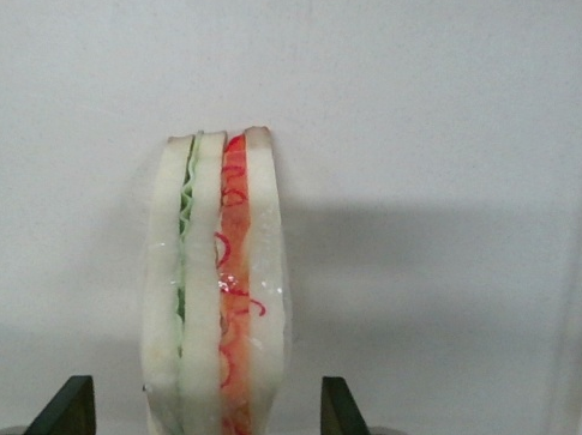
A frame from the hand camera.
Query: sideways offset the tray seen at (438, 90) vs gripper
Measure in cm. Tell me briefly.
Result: From here, 9.7 cm right.
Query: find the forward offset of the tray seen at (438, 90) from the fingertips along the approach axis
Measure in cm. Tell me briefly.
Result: 5.9 cm.
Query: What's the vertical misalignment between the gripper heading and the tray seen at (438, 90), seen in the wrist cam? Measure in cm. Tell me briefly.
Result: Estimate: 11.0 cm up.
